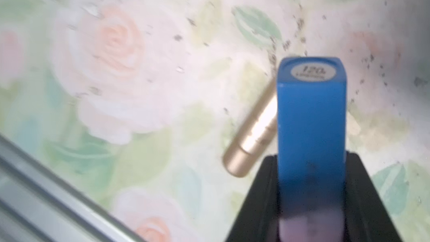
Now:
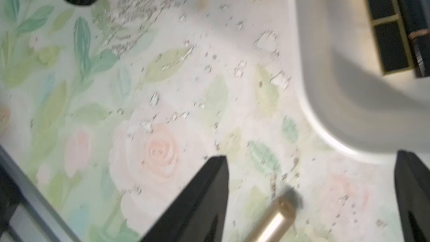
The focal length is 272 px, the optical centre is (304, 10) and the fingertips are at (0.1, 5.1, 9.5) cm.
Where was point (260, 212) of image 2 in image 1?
[259, 92]
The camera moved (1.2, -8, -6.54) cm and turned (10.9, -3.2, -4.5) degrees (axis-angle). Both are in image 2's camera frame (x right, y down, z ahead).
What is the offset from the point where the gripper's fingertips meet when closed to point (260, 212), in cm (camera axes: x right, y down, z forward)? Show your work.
Match in image 1: (259, 92)
Lens distortion: small, but non-square pixels can throw off triangulation
Depth by eye ≈ 23.1 cm
Right of the camera ≈ -3.8 cm
Down from the camera ≈ 16.0 cm
Offset = (right, down, depth) − fingertips = (-3.8, 16.0, 23.1) − (0.1, 5.1, 9.5) = (-3.9, 10.9, 13.6) cm
Would closing now pinch that exact spot? no
